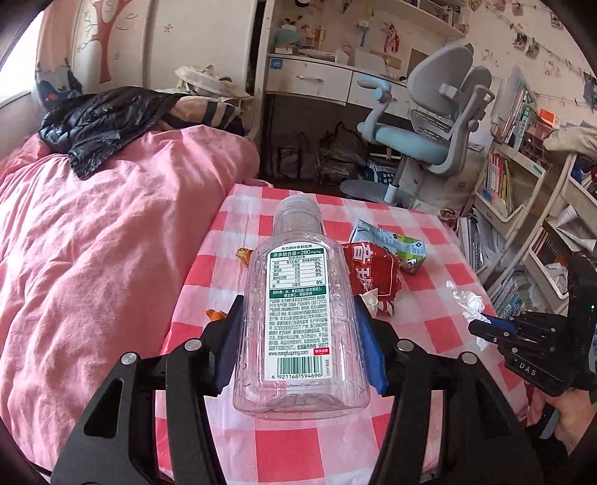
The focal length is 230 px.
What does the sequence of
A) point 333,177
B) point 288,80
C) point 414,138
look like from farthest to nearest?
point 333,177 > point 288,80 > point 414,138

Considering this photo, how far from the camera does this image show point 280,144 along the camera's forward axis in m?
1.42

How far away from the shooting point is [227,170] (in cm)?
48.7

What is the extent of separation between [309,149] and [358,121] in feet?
1.56

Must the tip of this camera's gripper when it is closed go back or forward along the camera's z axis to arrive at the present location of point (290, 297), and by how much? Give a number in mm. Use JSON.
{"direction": "back", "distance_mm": 27}

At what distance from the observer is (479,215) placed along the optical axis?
0.82m

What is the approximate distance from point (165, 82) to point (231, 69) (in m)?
0.36

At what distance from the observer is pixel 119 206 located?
0.926 ft

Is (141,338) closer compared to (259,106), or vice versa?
(141,338)

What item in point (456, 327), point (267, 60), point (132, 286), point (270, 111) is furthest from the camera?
point (270, 111)

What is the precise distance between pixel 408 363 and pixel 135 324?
0.25m

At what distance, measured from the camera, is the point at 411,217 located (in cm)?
48.7

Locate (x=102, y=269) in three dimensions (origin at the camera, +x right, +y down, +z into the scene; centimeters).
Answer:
(-23.0, 3.2, 19.7)

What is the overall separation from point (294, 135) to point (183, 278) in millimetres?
1535

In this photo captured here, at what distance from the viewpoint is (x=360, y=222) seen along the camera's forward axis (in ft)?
1.15

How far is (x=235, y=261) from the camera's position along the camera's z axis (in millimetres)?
313

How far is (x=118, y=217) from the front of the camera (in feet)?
0.86

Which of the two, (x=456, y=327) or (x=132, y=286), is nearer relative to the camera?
(x=132, y=286)

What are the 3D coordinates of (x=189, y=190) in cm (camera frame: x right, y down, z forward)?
(-18.8, -9.1, 36.4)

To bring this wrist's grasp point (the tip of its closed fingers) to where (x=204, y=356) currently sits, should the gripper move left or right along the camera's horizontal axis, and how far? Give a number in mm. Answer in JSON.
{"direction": "left", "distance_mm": 34}

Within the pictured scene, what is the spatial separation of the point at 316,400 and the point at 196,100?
0.78 m

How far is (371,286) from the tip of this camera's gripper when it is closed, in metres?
0.19

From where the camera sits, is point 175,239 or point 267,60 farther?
point 267,60

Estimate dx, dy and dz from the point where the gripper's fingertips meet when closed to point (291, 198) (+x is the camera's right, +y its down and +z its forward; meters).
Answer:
(-0.004, -0.071, 0.059)

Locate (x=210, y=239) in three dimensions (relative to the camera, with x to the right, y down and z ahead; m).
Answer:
(-0.132, -0.005, 0.334)

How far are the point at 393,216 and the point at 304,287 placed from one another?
432 millimetres

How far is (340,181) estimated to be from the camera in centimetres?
151.3
